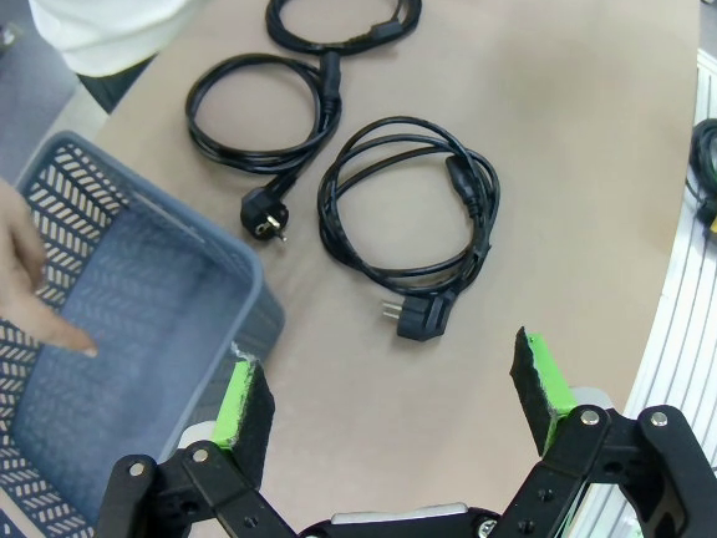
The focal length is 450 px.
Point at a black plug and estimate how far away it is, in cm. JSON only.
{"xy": [421, 316], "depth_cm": 33.6}
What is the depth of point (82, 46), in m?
0.400
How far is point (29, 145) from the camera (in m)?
1.192
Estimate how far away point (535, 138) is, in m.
0.426
